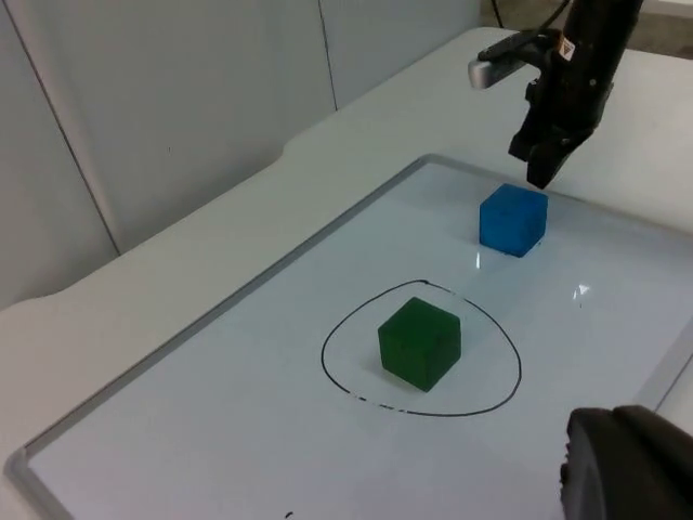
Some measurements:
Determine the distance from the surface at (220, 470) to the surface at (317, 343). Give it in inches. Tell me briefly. My estimate is 6 inches.
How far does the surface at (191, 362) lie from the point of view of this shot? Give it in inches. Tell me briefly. Approximately 24 inches.
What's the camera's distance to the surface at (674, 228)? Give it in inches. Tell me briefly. Maybe 27 inches.
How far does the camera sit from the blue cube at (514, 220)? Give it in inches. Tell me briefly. Close to 25 inches.
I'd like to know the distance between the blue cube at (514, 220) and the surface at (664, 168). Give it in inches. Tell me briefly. I'd say 9 inches.
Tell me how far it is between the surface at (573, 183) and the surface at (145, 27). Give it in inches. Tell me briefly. Close to 20 inches.
